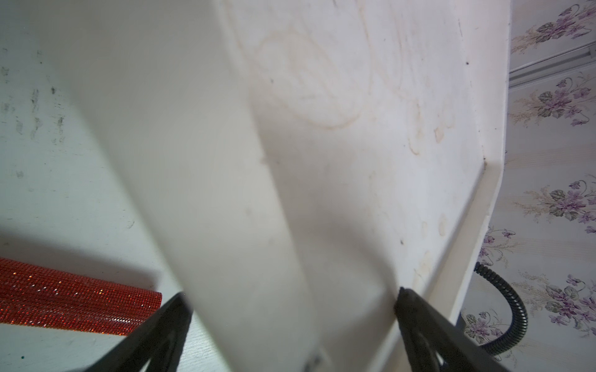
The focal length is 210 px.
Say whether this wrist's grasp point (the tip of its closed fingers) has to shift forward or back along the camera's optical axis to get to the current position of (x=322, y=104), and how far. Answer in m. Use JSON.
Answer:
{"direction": "back", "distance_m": 0.026}

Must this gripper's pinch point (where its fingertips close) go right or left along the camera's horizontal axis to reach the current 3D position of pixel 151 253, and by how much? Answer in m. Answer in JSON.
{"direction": "left", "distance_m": 0.161}

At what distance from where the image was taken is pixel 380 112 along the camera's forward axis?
0.309 feet

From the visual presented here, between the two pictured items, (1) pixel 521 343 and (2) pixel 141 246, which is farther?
(1) pixel 521 343

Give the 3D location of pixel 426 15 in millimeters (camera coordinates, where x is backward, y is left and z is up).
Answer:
(-129, -81, 97)

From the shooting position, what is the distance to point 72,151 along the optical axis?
0.20 meters

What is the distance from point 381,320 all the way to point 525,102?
806 millimetres

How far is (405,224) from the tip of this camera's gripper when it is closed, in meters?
0.07

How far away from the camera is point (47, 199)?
0.19 meters

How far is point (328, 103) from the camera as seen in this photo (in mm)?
71

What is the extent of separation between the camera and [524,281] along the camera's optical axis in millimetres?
550

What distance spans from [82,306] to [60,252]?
0.05m

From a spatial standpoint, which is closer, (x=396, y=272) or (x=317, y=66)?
(x=317, y=66)

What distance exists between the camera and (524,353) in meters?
0.54

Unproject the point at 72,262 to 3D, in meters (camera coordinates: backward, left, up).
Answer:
(-0.198, 0.212, -0.070)

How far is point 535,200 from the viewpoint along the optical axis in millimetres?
545

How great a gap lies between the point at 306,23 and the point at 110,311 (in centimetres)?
27.0

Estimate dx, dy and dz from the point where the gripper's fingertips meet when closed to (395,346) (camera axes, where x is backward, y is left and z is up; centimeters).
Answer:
(-0.7, -4.9, -2.4)

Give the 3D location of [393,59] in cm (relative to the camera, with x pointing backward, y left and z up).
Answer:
(-10.3, -4.9, 5.7)

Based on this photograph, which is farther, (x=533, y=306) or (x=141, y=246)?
(x=533, y=306)

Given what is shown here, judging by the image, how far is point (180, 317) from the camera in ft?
0.28

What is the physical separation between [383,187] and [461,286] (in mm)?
90

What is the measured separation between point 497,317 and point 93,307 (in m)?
0.88

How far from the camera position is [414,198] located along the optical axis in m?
0.12

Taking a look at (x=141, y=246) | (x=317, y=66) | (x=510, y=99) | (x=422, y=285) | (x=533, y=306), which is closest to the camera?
(x=317, y=66)

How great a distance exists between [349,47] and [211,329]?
0.10 meters

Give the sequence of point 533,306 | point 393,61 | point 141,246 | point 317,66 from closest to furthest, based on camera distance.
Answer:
point 317,66
point 393,61
point 141,246
point 533,306
